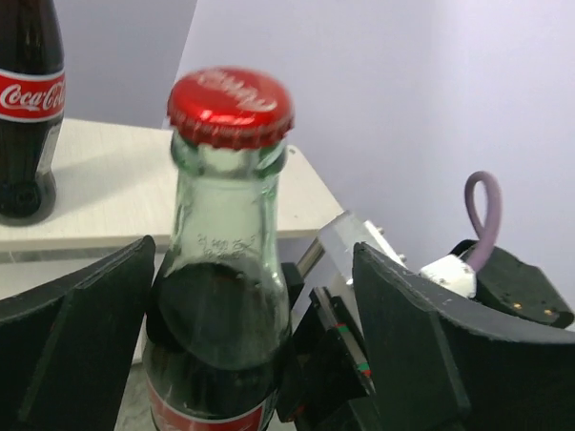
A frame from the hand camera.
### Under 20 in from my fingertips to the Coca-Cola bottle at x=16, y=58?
Yes.

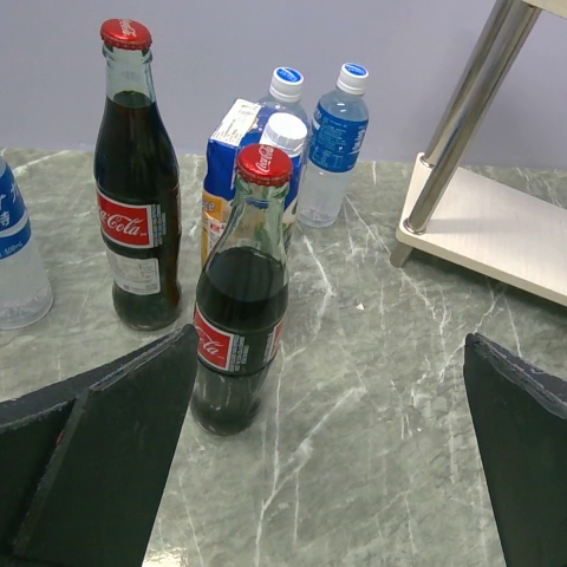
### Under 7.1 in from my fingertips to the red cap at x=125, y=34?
No.

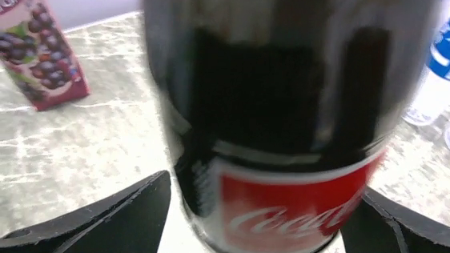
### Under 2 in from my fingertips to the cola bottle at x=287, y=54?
No.

